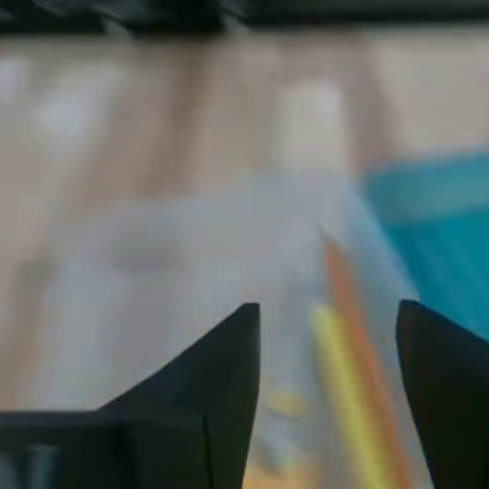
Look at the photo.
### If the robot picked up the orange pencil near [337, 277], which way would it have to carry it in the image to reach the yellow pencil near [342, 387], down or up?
down

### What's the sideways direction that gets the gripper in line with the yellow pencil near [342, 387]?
right

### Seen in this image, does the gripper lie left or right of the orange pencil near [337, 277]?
left

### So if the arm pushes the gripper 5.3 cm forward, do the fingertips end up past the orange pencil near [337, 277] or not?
no

